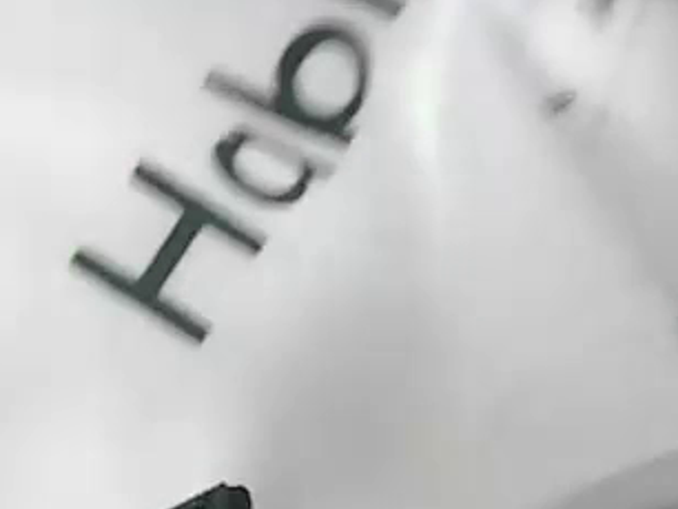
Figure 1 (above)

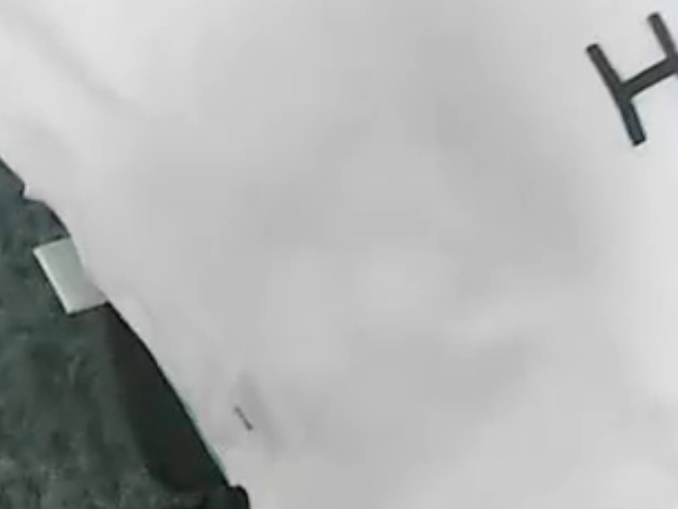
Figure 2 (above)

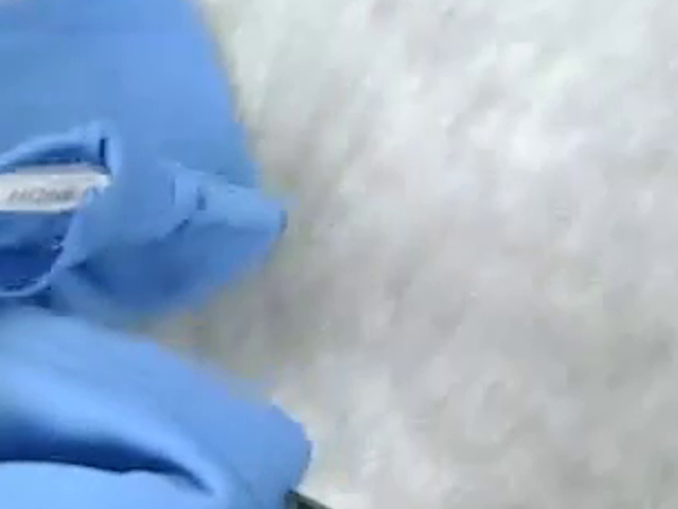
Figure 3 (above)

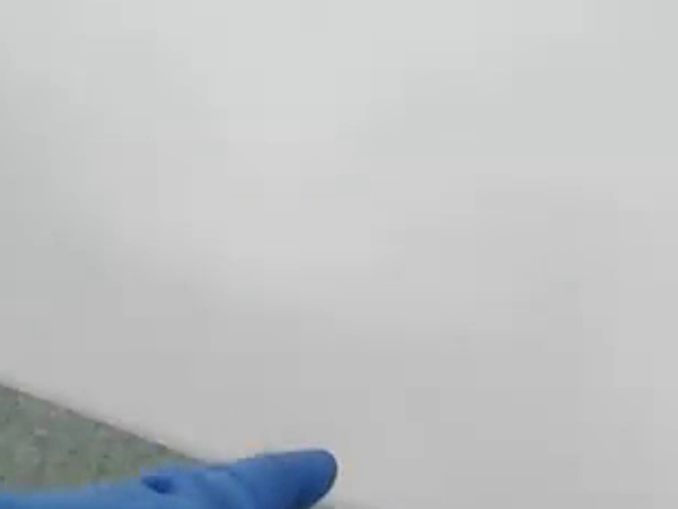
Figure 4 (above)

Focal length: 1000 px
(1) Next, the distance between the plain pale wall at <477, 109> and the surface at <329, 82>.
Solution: The direct distance between the plain pale wall at <477, 109> and the surface at <329, 82> works out to 6.0 centimetres.
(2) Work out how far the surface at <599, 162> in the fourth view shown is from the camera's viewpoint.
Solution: The camera is separated from the surface at <599, 162> in the fourth view shown by 41.3 centimetres.
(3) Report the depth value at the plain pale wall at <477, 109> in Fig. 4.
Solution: The camera depth at the plain pale wall at <477, 109> in Fig. 4 is 40.8 centimetres.
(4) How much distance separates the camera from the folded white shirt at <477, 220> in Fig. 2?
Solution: The distance from the camera to the folded white shirt at <477, 220> in Fig. 2 is 17.1 centimetres.
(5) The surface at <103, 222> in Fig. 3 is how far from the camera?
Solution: The picture puts the surface at <103, 222> in Fig. 3 at a depth of 17.9 centimetres.
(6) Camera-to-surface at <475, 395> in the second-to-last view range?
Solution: Looking through the camera, the surface at <475, 395> in the second-to-last view is about 28.6 centimetres away.
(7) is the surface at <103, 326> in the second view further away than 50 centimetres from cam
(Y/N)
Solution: N.
